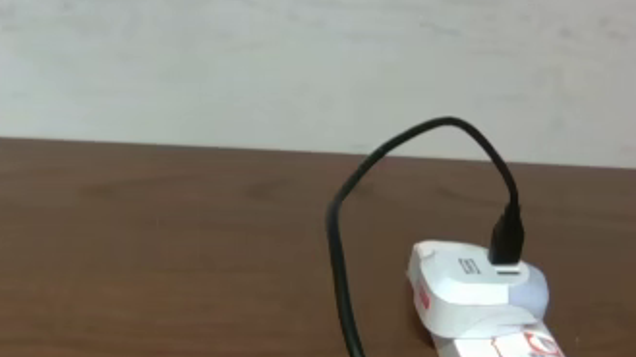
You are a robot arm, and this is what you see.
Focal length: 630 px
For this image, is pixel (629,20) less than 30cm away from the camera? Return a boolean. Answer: False
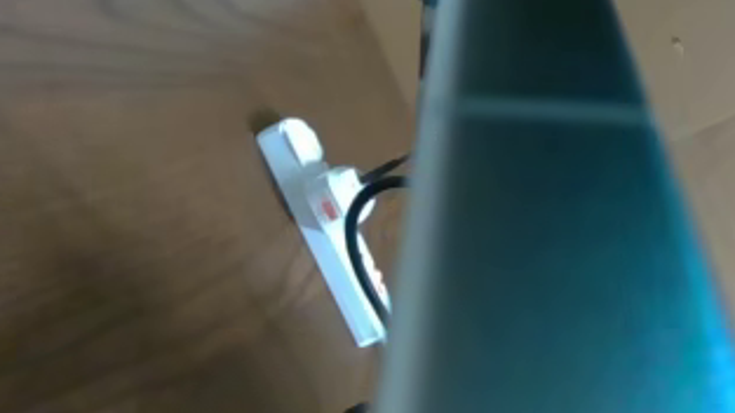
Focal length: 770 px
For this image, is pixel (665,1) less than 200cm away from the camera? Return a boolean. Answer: True
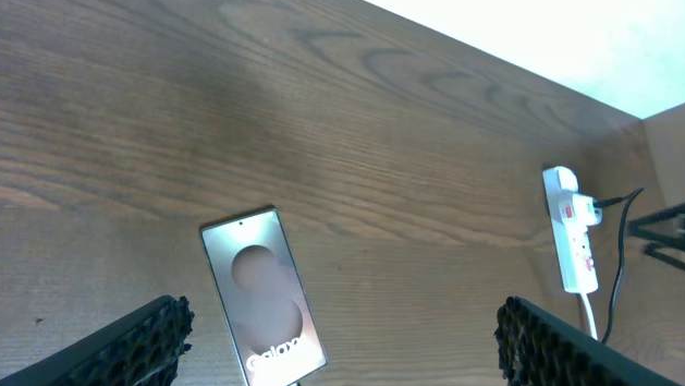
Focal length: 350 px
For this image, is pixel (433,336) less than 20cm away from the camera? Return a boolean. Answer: False
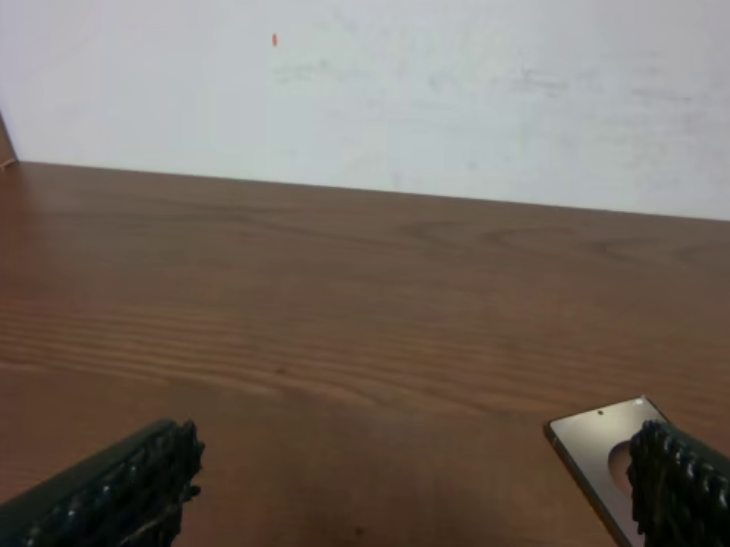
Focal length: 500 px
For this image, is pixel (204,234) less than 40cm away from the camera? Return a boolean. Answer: False
